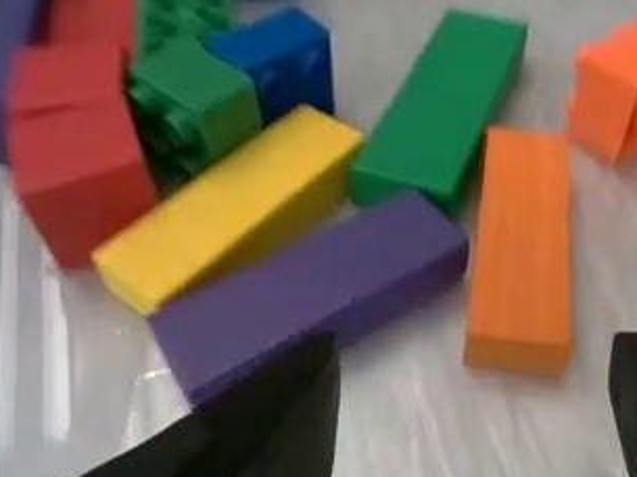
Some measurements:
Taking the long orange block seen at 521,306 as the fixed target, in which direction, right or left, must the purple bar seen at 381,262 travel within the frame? right
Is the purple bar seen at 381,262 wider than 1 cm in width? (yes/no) Yes
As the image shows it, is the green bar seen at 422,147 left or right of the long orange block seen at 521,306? left
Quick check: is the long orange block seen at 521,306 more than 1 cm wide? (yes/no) Yes
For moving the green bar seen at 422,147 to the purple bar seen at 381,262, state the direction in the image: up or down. down
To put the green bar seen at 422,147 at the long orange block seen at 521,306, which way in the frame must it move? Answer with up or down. down
